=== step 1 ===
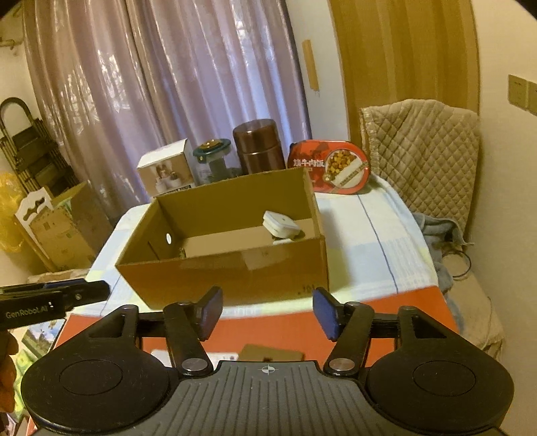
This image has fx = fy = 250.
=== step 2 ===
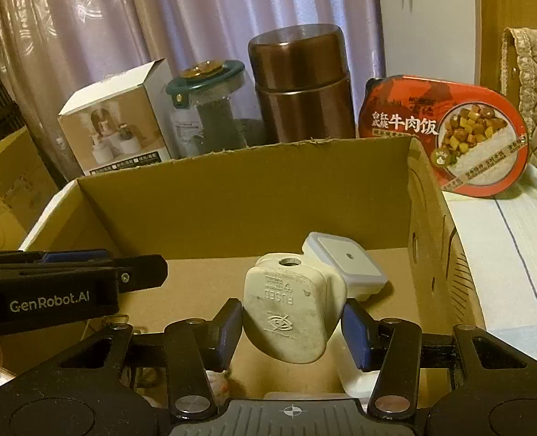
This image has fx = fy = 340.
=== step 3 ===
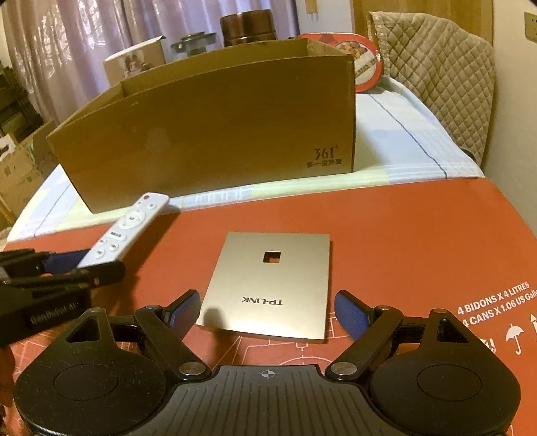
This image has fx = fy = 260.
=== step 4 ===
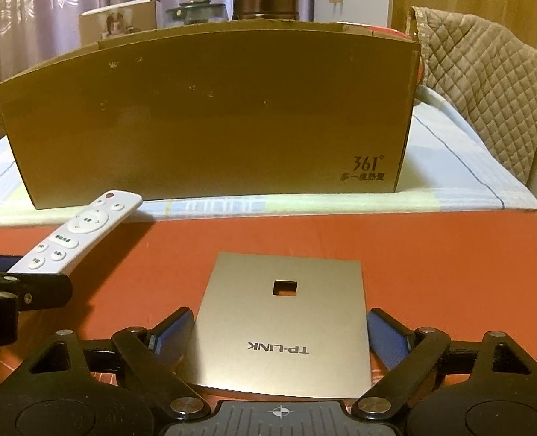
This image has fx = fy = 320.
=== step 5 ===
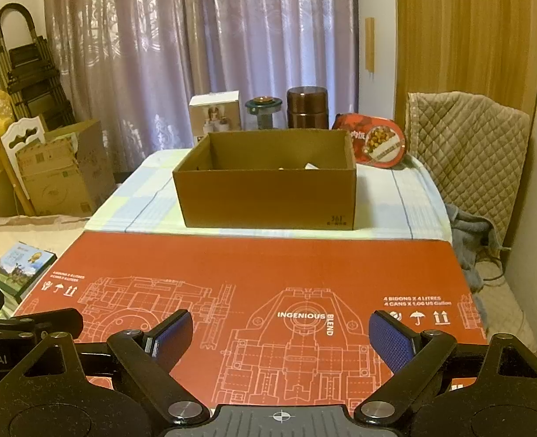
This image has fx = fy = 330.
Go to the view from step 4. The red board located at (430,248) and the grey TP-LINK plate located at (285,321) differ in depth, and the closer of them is the grey TP-LINK plate.
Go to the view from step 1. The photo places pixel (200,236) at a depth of twenty-three inches.
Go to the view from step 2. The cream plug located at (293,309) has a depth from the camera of five inches.
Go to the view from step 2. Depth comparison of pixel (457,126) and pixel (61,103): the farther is pixel (61,103).
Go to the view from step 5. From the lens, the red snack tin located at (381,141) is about thirty-one inches away.
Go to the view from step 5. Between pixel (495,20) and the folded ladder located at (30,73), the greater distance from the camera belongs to the folded ladder located at (30,73).
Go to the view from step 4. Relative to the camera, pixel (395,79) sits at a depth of eight inches.
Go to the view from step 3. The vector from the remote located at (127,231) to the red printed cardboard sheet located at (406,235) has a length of ten inches.
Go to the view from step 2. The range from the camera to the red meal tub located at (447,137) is thirteen inches.
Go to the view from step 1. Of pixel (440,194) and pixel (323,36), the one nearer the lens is pixel (323,36).
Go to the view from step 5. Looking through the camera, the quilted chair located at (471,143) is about thirty-one inches away.
